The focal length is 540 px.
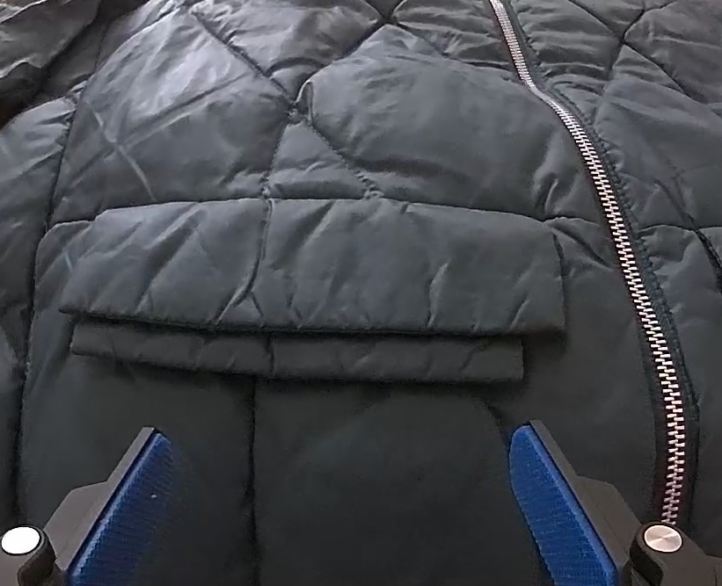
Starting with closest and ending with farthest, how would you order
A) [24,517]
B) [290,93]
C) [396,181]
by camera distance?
[24,517], [396,181], [290,93]

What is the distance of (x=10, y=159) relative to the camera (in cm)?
17.4

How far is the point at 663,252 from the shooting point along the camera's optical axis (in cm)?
16.0

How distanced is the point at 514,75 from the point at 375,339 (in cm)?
16.8

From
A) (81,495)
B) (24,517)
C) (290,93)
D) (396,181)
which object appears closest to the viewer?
(81,495)

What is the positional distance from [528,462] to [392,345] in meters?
0.046

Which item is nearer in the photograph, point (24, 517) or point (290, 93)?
point (24, 517)

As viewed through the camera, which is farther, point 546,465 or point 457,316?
point 457,316

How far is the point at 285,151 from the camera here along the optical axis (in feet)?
0.561

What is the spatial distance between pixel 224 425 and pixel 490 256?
0.084 meters

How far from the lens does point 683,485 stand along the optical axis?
126mm

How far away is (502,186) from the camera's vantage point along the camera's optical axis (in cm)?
16.5

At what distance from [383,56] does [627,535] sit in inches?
7.60

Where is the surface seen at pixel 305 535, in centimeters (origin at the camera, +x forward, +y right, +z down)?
(12.1, -1.3, 5.9)

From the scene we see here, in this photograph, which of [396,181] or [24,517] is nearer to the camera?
[24,517]

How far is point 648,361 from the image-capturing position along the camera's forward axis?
139mm

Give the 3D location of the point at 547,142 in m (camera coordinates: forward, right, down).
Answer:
(0.179, 0.067, -0.054)

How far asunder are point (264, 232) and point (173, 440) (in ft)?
0.203

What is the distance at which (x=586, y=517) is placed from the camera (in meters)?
0.077

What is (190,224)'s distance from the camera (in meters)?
0.148

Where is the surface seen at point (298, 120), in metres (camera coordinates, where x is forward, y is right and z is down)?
(0.180, -0.022, -0.060)

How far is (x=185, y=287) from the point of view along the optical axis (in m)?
0.137

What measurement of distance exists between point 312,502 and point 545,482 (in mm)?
58
